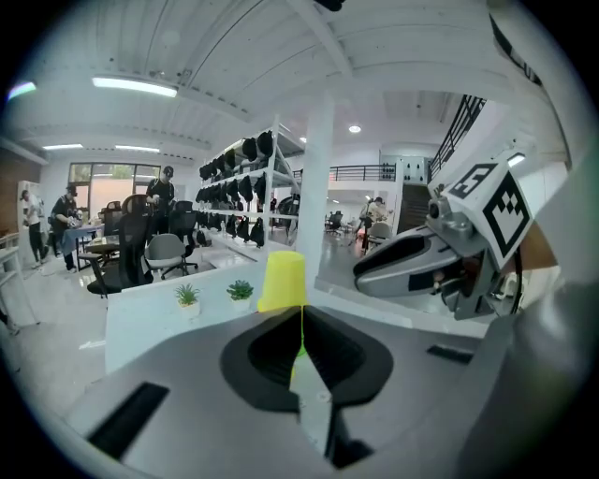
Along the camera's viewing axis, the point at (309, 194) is 1.48 meters out.
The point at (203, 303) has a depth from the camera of 0.36 meters.
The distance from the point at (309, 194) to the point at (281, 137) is 0.68 meters.
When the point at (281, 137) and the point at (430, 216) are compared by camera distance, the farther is the point at (281, 137).
